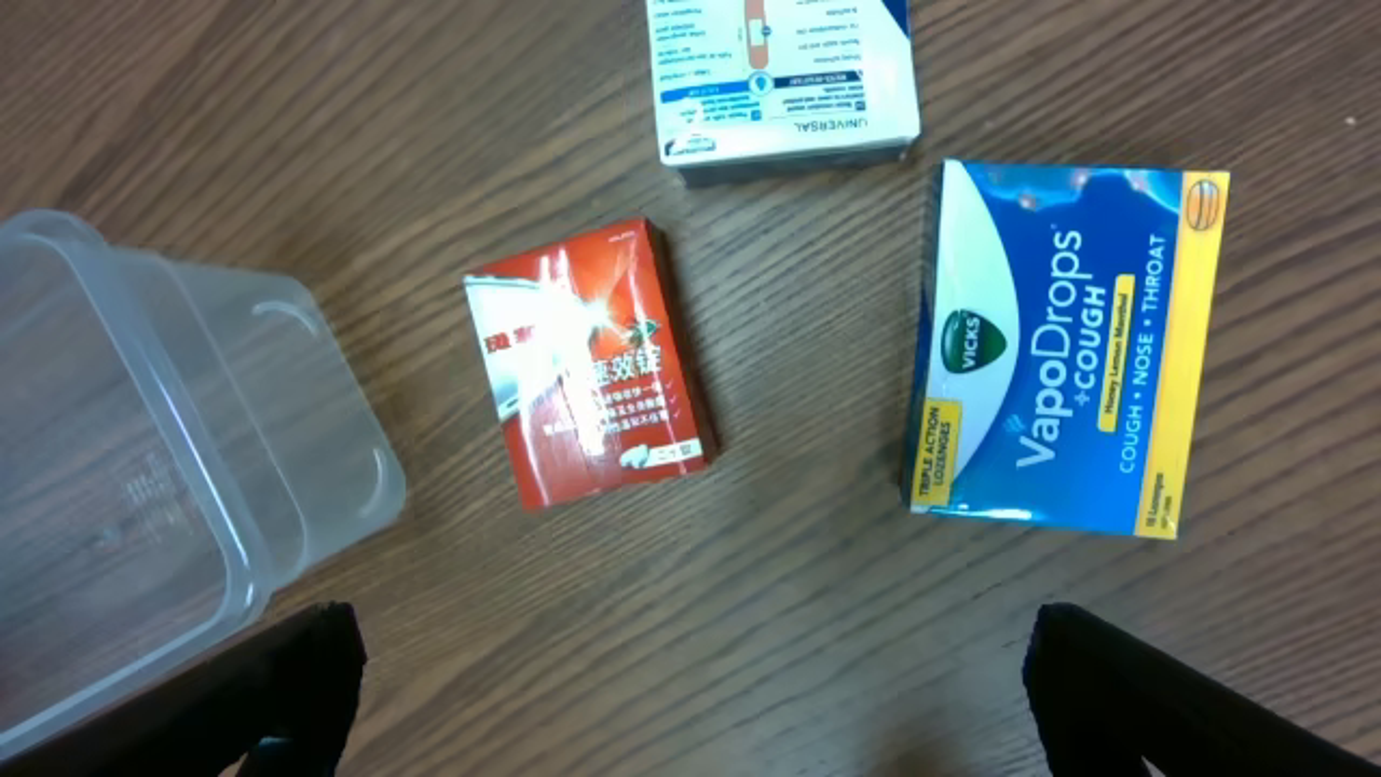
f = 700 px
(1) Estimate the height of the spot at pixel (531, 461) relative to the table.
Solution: 3.0 cm
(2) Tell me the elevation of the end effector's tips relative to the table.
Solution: 16.9 cm
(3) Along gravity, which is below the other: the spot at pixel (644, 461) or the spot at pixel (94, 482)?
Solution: the spot at pixel (94, 482)
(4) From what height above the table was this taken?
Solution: 25.9 cm
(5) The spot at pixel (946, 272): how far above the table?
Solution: 2.8 cm
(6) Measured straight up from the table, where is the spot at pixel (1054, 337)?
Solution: 2.8 cm
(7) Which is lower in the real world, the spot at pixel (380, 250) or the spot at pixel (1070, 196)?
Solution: the spot at pixel (380, 250)
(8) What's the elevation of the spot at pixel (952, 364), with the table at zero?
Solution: 2.9 cm
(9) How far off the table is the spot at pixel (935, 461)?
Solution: 2.9 cm
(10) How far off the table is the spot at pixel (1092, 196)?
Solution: 2.6 cm
